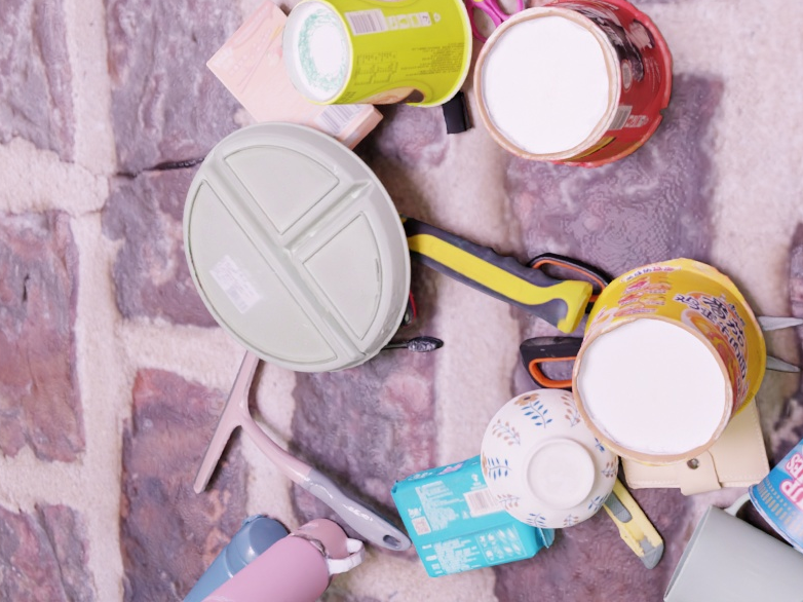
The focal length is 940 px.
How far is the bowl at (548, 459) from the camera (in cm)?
75.9
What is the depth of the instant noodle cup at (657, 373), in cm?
68.8
